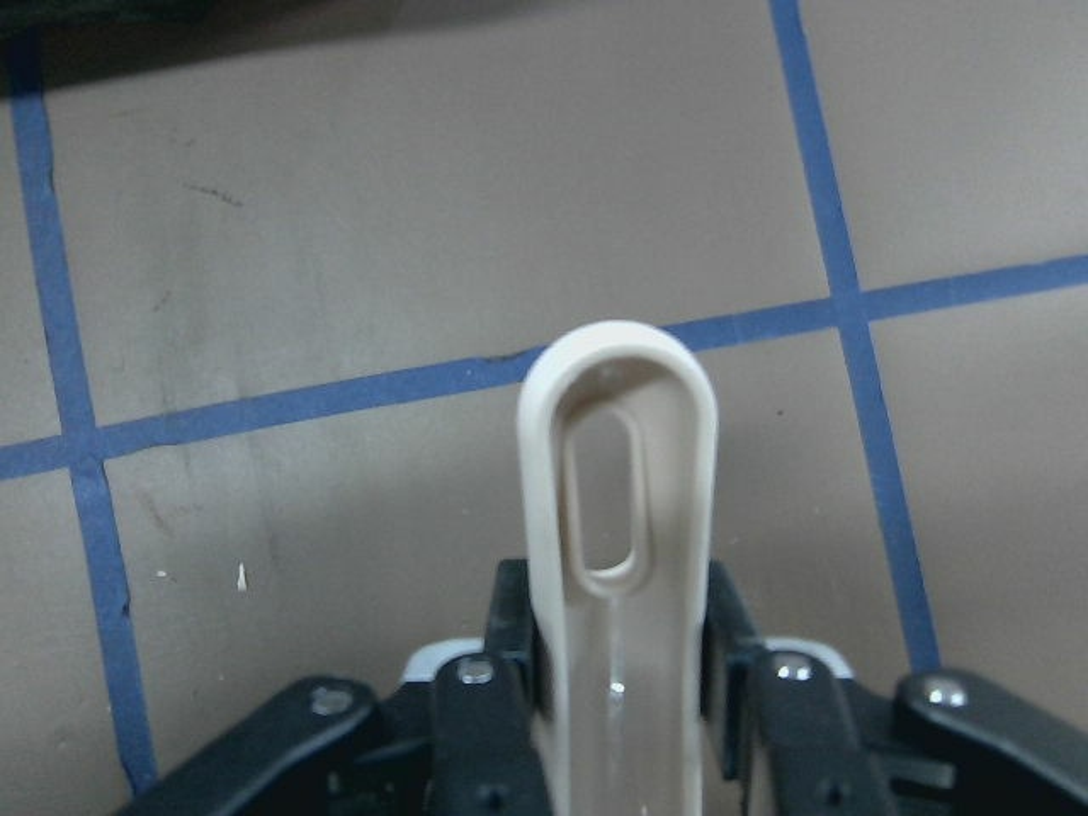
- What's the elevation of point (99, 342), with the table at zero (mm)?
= 0
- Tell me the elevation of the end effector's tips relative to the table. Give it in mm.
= 83
